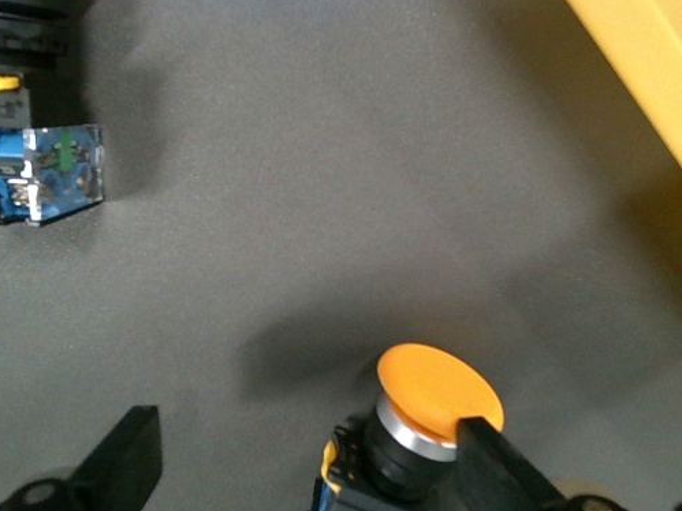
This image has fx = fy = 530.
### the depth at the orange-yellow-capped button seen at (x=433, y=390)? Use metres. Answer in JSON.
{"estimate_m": 0.155}

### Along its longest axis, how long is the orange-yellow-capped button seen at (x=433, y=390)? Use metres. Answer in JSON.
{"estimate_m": 0.040}

